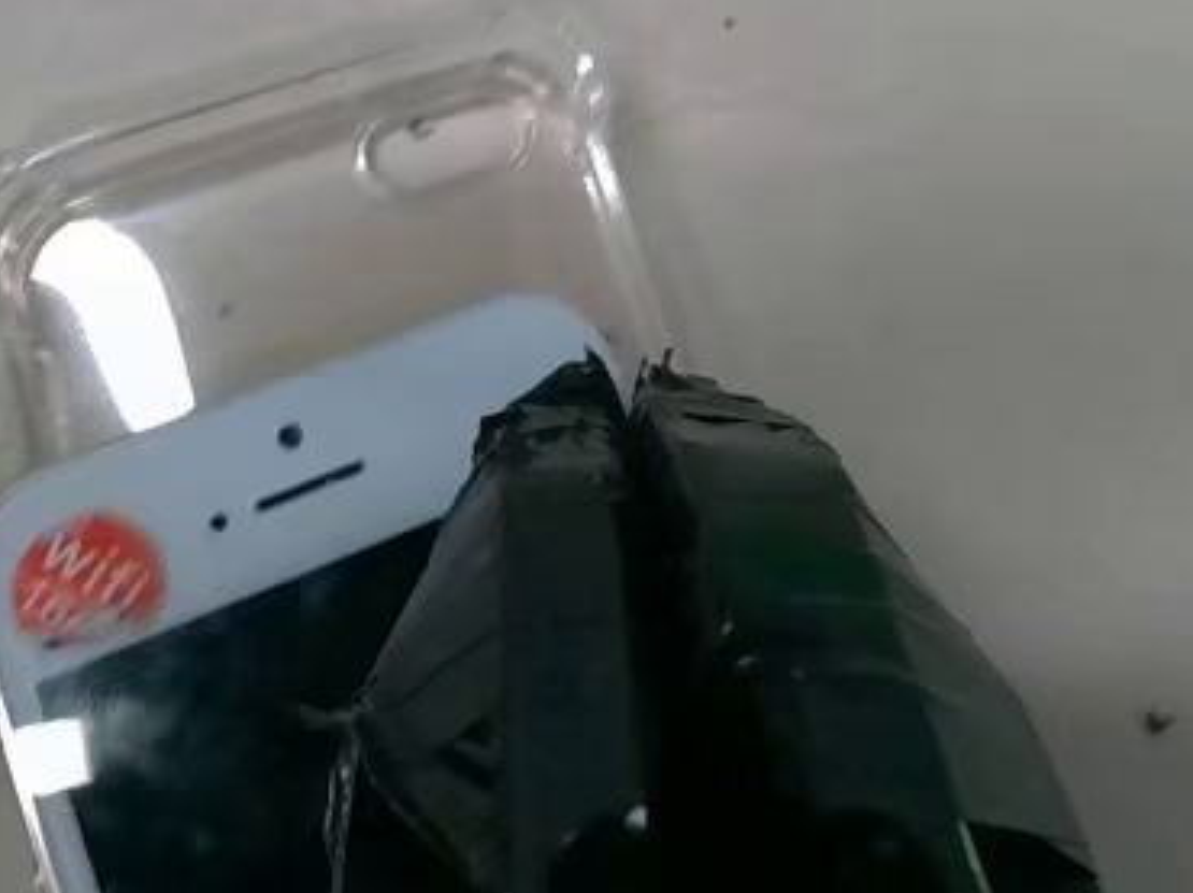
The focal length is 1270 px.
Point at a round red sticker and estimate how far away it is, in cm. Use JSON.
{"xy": [82, 572], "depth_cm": 9.6}
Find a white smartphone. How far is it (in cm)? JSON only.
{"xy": [204, 681], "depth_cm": 9.4}
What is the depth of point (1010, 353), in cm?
11.0
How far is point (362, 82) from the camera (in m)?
0.11
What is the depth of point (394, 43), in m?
0.11
